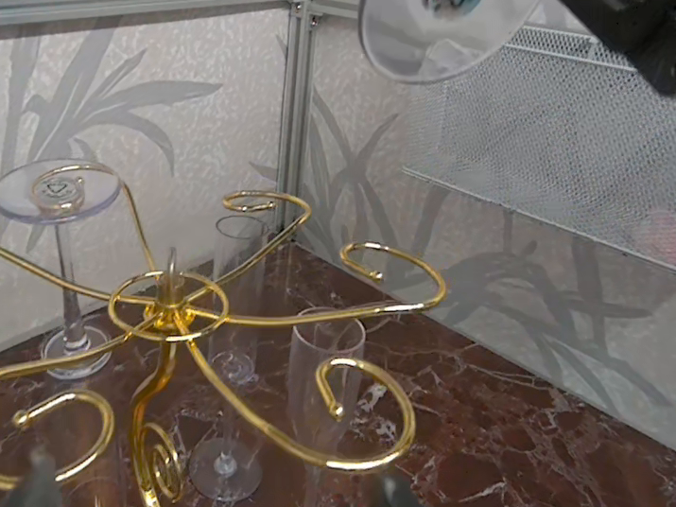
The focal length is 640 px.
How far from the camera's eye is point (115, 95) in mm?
782

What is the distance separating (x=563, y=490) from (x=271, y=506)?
11.37 inches

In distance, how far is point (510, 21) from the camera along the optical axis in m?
0.239

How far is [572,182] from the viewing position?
0.739m

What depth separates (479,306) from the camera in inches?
38.65

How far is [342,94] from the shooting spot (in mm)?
1009

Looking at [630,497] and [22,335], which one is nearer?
[630,497]

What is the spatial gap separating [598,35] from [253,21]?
0.775 m

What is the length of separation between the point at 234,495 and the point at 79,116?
446 millimetres

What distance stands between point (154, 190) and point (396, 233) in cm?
37.9

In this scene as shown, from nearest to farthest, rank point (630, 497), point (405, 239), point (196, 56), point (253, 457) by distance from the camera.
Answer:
point (253, 457), point (630, 497), point (196, 56), point (405, 239)

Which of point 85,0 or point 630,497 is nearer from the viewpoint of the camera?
point 85,0

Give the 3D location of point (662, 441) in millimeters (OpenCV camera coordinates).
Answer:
(368, 195, 890)

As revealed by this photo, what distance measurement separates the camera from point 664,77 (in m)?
0.230

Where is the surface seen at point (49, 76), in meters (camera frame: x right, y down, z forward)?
(-0.345, -0.197, 0.693)

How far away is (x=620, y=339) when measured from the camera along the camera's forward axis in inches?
34.58

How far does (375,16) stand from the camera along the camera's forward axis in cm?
21.2
